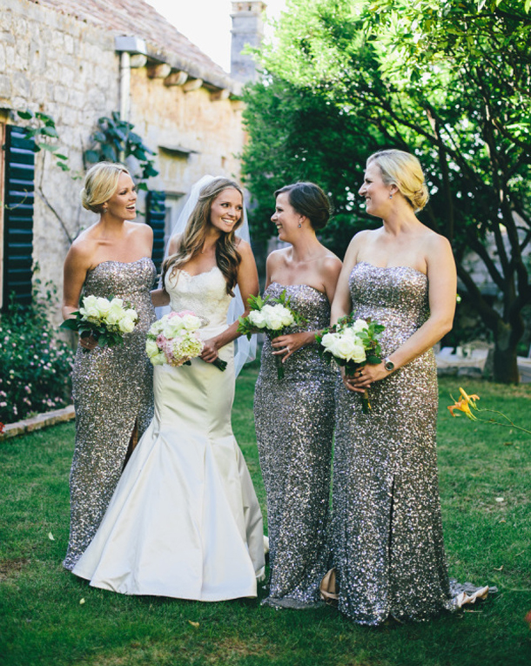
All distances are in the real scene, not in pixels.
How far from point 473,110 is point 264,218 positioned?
16.8 ft

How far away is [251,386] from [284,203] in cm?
787

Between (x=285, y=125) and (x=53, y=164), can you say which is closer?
(x=53, y=164)

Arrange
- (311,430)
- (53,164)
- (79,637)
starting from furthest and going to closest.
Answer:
(53,164) > (311,430) > (79,637)

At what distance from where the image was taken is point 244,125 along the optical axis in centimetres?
1546

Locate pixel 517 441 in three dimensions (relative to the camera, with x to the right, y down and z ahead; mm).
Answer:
(2818, 1217, 8805)

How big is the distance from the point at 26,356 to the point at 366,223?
291 inches

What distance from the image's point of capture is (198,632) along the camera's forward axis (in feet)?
13.0

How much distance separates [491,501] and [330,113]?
787 cm

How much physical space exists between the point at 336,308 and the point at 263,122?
990 cm

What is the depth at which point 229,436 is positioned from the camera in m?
4.91

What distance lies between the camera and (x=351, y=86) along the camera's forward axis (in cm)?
1182

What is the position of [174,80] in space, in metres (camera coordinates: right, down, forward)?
(-1.47, -4.07, 12.70)

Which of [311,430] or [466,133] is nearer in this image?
[311,430]

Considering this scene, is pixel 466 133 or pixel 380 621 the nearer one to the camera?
pixel 380 621

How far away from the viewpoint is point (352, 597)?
13.6 ft

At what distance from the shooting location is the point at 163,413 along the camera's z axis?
15.8 feet

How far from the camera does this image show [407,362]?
407 cm

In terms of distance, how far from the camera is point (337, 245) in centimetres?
1550

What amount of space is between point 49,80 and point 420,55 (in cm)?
526

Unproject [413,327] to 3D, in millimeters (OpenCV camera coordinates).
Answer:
(786, -28, 4168)

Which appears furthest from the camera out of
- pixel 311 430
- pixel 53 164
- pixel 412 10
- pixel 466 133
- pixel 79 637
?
pixel 466 133

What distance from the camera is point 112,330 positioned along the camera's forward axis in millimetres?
4535
